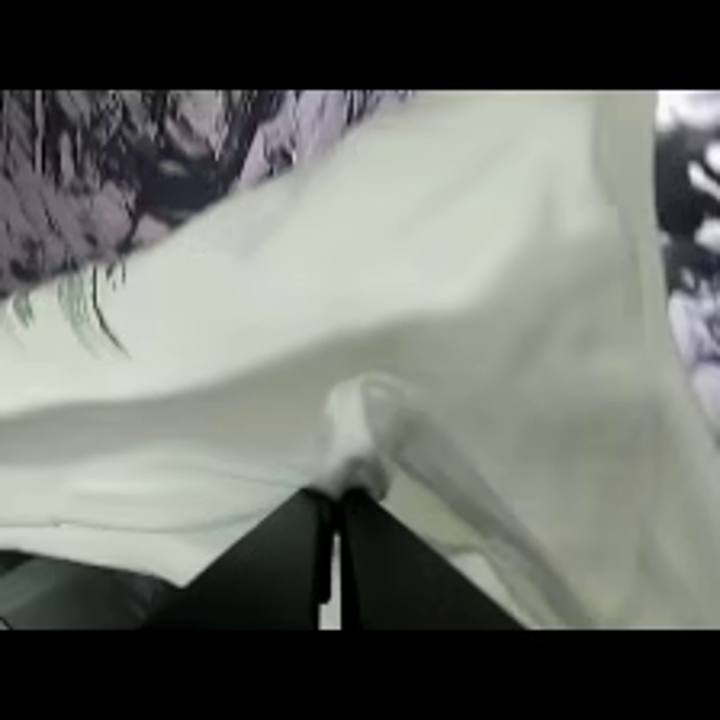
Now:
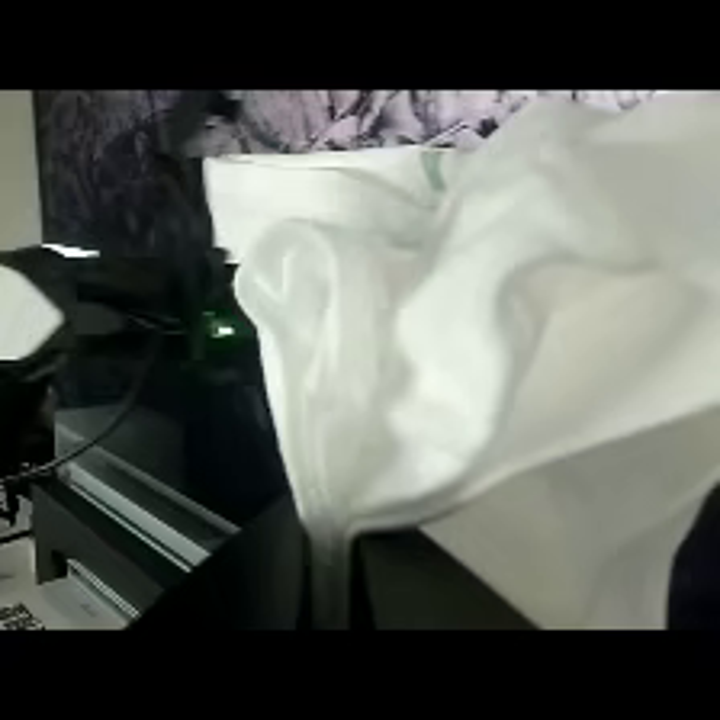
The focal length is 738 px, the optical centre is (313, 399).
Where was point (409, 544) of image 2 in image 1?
on the gripper
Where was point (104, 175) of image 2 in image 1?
out of view
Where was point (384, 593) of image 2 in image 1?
on the gripper
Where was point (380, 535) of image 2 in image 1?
on the gripper
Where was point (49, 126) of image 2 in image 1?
out of view
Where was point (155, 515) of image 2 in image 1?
out of view
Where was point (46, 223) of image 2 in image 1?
out of view
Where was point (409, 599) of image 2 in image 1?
on the gripper
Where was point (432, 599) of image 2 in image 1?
on the gripper
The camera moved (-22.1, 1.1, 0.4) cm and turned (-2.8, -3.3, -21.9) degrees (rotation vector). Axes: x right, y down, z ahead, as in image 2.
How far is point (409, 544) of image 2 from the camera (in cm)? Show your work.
Match in image 1: it moves with the camera, so can't triangulate
Depth ≈ 12.7 cm
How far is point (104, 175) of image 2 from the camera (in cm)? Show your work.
Match in image 1: out of view, so can't triangulate
Depth ≈ 83.2 cm
